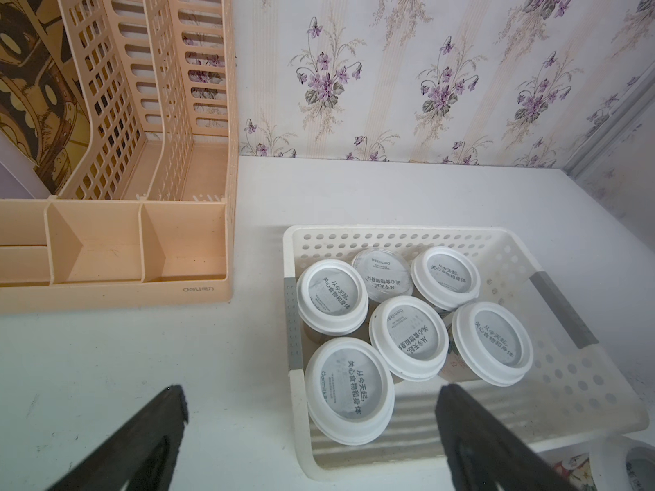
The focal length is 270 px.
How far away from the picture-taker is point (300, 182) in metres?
0.48

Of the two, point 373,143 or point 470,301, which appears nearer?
point 470,301

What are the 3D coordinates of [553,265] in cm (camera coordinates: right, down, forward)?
(36.4, 3.0, 46.6)

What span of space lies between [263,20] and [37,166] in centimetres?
34.1

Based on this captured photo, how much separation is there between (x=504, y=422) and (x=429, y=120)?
0.50 meters

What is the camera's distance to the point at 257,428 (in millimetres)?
252

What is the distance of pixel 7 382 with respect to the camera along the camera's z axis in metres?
0.23

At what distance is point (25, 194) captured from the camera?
253 mm

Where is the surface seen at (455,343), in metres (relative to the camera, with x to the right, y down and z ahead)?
(0.117, 0.085, 0.262)

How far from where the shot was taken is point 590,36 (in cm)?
52.0

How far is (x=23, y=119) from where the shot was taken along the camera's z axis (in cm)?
24.8

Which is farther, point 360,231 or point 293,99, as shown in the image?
point 293,99

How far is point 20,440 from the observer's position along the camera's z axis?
0.700 feet

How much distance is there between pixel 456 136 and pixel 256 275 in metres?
0.52

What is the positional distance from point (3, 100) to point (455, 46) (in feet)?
2.00

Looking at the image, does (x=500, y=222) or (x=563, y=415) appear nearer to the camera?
(x=563, y=415)

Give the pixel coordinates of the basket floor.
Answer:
(490,411)

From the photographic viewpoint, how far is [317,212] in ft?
1.46
